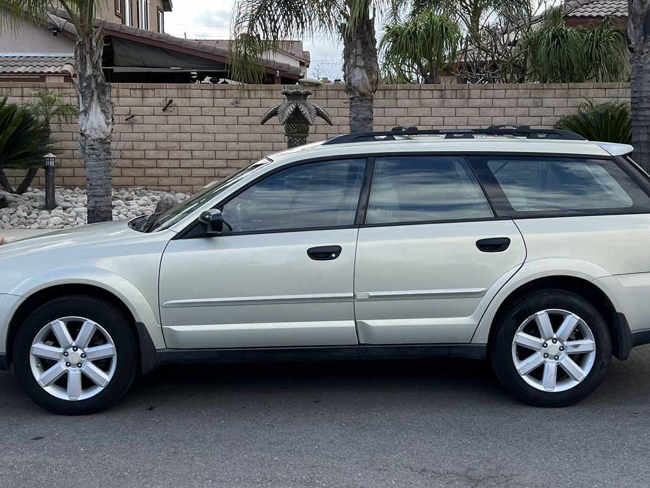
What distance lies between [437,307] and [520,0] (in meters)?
8.23

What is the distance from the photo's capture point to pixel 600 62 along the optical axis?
1713cm

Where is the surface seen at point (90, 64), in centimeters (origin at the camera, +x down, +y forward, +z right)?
(-179, 927, -233)

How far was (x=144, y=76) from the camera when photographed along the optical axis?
22383 millimetres

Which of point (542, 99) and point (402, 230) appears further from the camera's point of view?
point (542, 99)

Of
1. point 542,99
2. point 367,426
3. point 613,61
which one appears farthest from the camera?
point 613,61

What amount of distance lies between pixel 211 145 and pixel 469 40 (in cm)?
622

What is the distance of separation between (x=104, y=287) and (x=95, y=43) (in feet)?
15.6

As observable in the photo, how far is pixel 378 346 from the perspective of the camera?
5435 mm

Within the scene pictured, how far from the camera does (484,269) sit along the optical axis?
535 centimetres

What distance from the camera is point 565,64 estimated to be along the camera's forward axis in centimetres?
1694

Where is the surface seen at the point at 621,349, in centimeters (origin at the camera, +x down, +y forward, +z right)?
(62, 546, 173)

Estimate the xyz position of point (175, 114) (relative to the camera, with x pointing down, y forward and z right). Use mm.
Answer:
(-2070, 14826, -2379)

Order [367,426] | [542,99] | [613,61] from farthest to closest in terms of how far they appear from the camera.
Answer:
[613,61] > [542,99] > [367,426]

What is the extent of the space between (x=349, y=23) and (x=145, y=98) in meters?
6.14

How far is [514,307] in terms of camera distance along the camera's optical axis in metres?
5.41

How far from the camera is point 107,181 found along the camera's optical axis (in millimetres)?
9489

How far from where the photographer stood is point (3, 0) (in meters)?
9.51

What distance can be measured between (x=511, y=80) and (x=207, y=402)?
14.4 meters

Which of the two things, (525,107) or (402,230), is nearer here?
(402,230)

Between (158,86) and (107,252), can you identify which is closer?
(107,252)

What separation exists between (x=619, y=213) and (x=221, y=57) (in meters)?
14.6

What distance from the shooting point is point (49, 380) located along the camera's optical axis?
5.35 m
